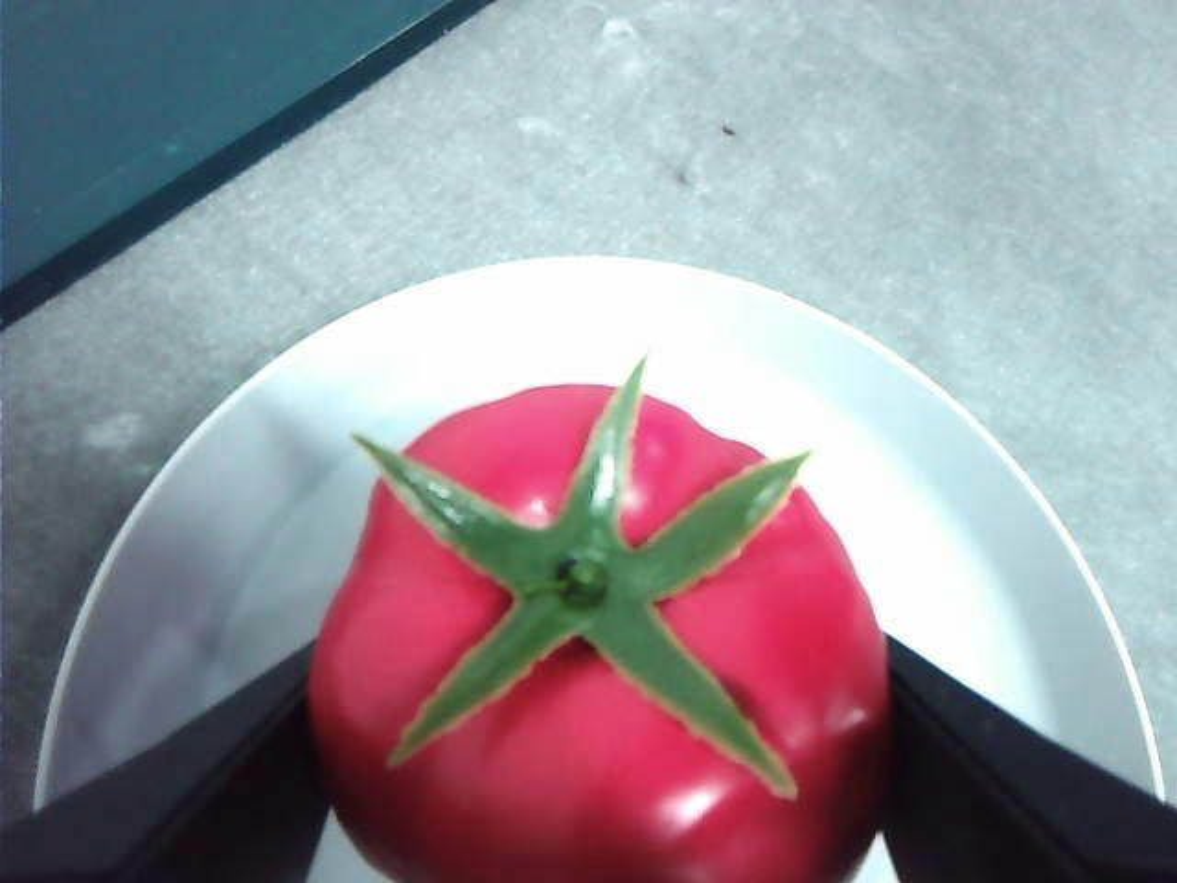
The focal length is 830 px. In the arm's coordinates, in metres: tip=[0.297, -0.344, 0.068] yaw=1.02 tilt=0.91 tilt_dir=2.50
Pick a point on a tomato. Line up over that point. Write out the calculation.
Tomato: pixel (598, 707)
Spot straight below the gripper: (609, 643)
Gap right in the picture: about -0.004 m
Gap up in the picture: about -0.016 m
Picture right, in the arm's axes = (cos(yaw), sin(yaw)) = (cos(1.02), sin(1.02)) = (0.523, 0.852)
Picture up, in the arm's axes = (-sin(yaw), cos(yaw)) = (-0.852, 0.523)
Move = gap right * picture right + gap up * picture up = -0.004 * (0.523, 0.852) + (-0.016) * (-0.852, 0.523) = (0.012, -0.012) m
Goal = tip + move = (0.297, -0.344) + (0.012, -0.012) = (0.309, -0.356) m
Distance to move = sqrt(0.012^2 + (-0.012)^2) = 0.017 m
Already lined up (within 0.02 m)? 0.017 < 0.02, so yes
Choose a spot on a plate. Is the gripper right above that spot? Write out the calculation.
Plate: pixel (957, 499)
Spot straight below the gripper: (609, 643)
Gap right in the picture: about 0.080 m
Gap up in the picture: about 0.044 m
Picture right, in the arm's axes = (cos(yaw), sin(yaw)) = (cos(1.02), sin(1.02)) = (0.523, 0.852)
Picture up, in the arm's axes = (-sin(yaw), cos(yaw)) = (-0.852, 0.523)
Move = gap right * picture right + gap up * picture up = 0.080 * (0.523, 0.852) + 0.044 * (-0.852, 0.523) = (0.004, 0.091) m
Goal = tip + move = (0.297, -0.344) + (0.004, 0.091) = (0.301, -0.253) m
Distance to move = sqrt(0.004^2 + 0.091^2) = 0.091 m
Lined up (within 0.02 m)? 0.091 >= 0.02, so no
